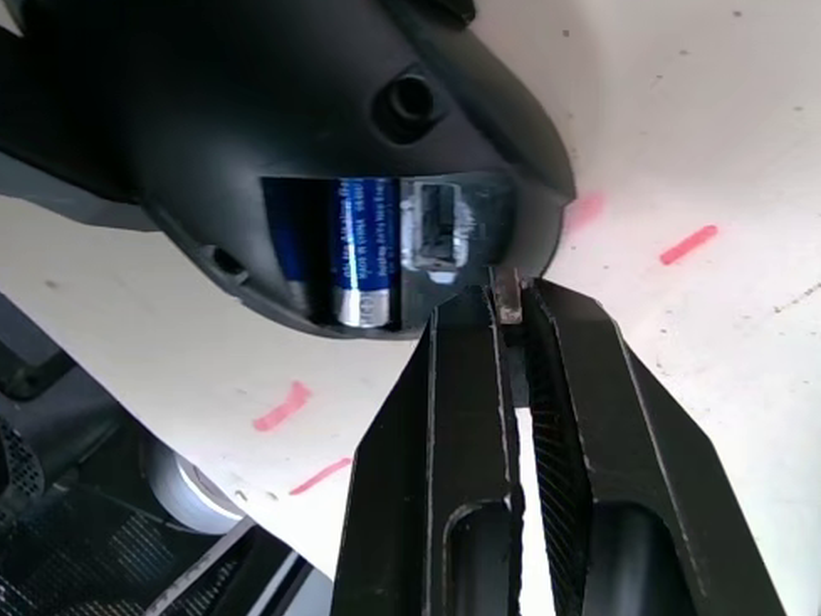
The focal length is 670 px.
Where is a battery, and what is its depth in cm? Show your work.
Position in the image: (365, 200)
Edges: (333, 251), (395, 254)
Span in the image = √((395 - 333)² + (254 - 251)²) = 62 px
True span ≈ 1.1 cm
Distance = focal length × true span / span in the image = 670 × 1.1 / 62 = 11.9 cm
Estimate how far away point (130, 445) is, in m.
0.338
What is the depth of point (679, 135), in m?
0.122
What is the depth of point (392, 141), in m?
0.094
